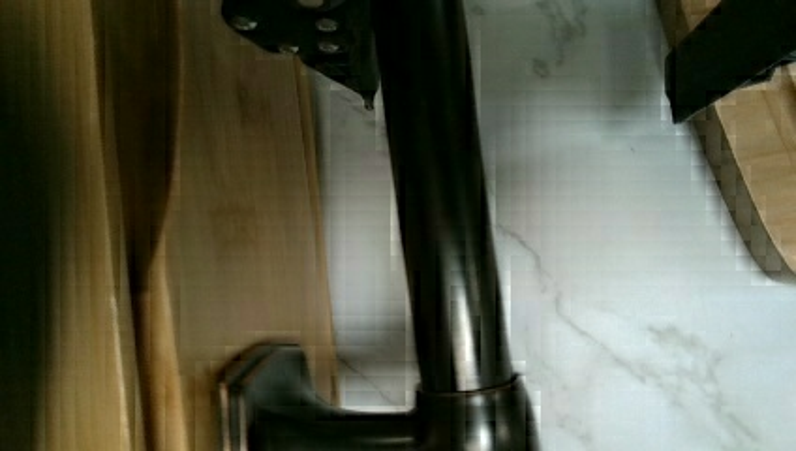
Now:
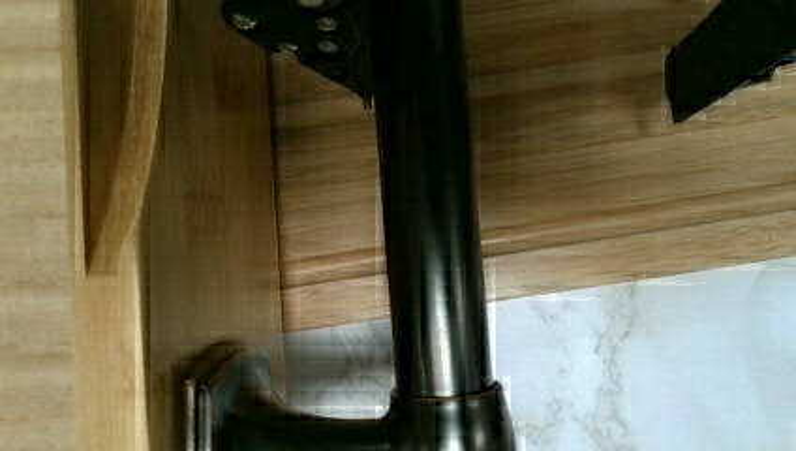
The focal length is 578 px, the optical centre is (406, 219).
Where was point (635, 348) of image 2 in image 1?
out of view
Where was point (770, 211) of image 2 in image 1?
out of view
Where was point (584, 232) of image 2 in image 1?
out of view
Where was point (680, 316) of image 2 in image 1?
out of view
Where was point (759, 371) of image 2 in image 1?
out of view
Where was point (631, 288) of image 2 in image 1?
out of view
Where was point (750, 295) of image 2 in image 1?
out of view
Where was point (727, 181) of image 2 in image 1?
out of view
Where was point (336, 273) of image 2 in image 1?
out of view
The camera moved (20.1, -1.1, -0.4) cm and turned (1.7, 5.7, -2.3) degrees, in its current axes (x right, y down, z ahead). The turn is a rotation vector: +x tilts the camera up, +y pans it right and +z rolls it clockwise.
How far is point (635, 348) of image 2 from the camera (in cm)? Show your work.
In image 1: out of view, so can't triangulate
Depth by eye ≈ 20.8 cm
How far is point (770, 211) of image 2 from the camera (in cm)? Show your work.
In image 1: out of view, so can't triangulate
Depth by eye ≈ 19.2 cm
